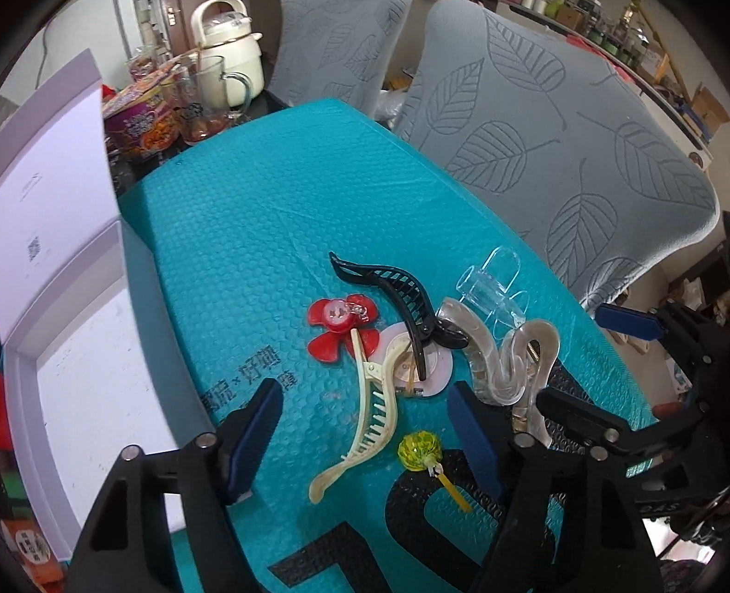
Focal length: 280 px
**Question:** Could you estimate how much farther the teal bubble mat at (280, 217) is from the camera than the cream clip at (373, 411)? Answer in a sentence.
**Answer:** It's 6.9cm deeper.

**Question:** If I'm looking through this camera, how far away is the yellow faceted pin at (417, 450)? Answer in a sentence.
**Answer:** Its depth is about 14.4cm.

**Question:** I want to know how far the pink round disc at (433, 370) is from the camera. Tell me briefly.
**Answer:** Estimated at 17.1cm.

**Question:** Which object has the greater depth, the point at (268, 197) or the wavy translucent clip at (507, 360)? Tell me briefly.
**Answer:** The point at (268, 197), by depth.

**Question:** Which is the closer of the two, the black clip at (401, 300) or the point at (270, 178)? Tell me briefly.
**Answer:** The black clip at (401, 300).

**Question:** Checking: how far is the red flower clip at (338, 326) from my camera right now? Tell me briefly.
**Answer:** Around 16.6cm.

**Question:** Is the point at (525, 385) further back in the scene than the point at (190, 174)?
**Answer:** No.

**Question:** Now determine: the point at (229, 303) or the point at (200, 398), which is farther from the camera? Answer in a sentence.
**Answer:** The point at (229, 303) lies farther out.

